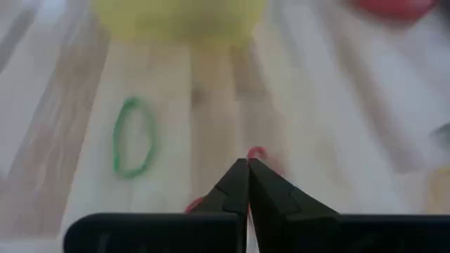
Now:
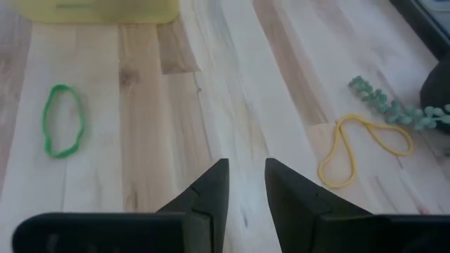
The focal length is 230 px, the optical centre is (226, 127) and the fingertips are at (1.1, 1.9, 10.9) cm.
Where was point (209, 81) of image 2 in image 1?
[281, 106]
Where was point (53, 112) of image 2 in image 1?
[124, 127]
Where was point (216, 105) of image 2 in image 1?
[289, 131]
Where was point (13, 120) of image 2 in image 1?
[83, 132]
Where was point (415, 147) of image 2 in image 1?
out of view
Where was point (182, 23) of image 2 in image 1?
[255, 45]
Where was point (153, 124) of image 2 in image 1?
[224, 149]
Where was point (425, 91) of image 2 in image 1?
out of view
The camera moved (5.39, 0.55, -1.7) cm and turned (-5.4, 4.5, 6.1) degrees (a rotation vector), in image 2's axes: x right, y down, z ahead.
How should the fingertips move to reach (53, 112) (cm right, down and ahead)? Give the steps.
Match in image 1: (124, 127)
Lens distortion: small
Corrected for the turn = (124, 127) rotated by (5.4, -4.5, -6.1) degrees = (101, 117)
Disparity in x = 101 - 53 = 48 px
Pixels from centre = 101 - 226 = -125 px
Depth = (focal length × move right - pixels from centre × move ahead) / disparity = (230 × 5.39 - (-125) × (-1.7)) / 48 = (1239.7 - 212.5) / 48 = 1027.2 / 48 = 21.4 cm
Right of the camera ≈ -16.3 cm
Down from the camera ≈ -1.4 cm
Offset = (right, down, depth) - fingertips = (-16.3, -1.4, 21.4) - (1.1, 1.9, 10.9) = (-17.4, -3.3, 10.5) cm
Would closing now pinch that exact spot? no
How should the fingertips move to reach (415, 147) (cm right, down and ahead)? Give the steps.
Match in image 1: out of view, so can't triangulate
Depth by eye ≈ 23.7 cm
Right of the camera ≈ 19.7 cm
Down from the camera ≈ 2.1 cm
Offset = (right, down, depth) - fingertips = (19.7, 2.1, 23.7) - (1.1, 1.9, 10.9) = (18.6, 0.2, 12.8) cm
Would closing now pinch that exact spot? no
